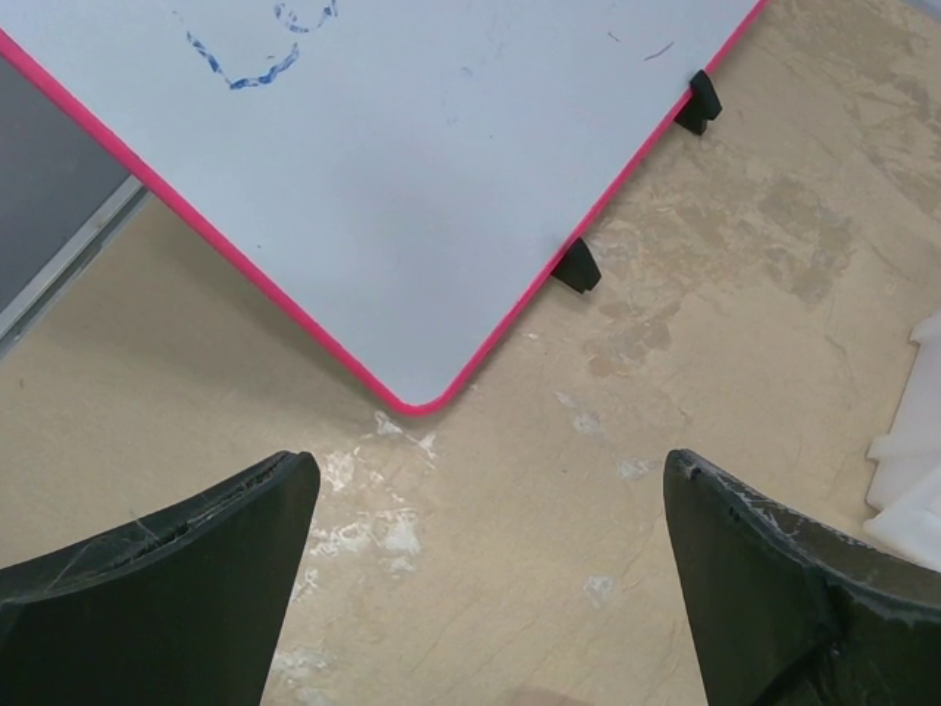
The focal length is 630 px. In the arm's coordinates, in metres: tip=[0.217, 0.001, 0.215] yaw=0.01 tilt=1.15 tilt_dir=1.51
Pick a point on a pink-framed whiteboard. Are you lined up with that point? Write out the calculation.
Pink-framed whiteboard: at (391, 146)
Going straight down, the gripper lands at: (448, 523)
Gap right in the image ~ -0.035 m
Gap up in the image ~ 0.157 m
Image right, in the arm's axes = (cos(yaw), sin(yaw)) = (cos(0.01), sin(0.01)) = (1.000, 0.010)
Image up, in the arm's axes = (-sin(yaw), cos(yaw)) = (-0.010, 1.000)
Move = gap right * image right + gap up * image up = -0.035 * (1.000, 0.010) + 0.157 * (-0.010, 1.000) = (-0.037, 0.157) m
Target = tip + move = (0.217, 0.001) + (-0.037, 0.157) = (0.180, 0.158) m
Length of the move = sqrt((-0.037)**2 + 0.157**2) = 0.161 m
Lined up (within 0.02 m)? 0.161 >= 0.02, so no
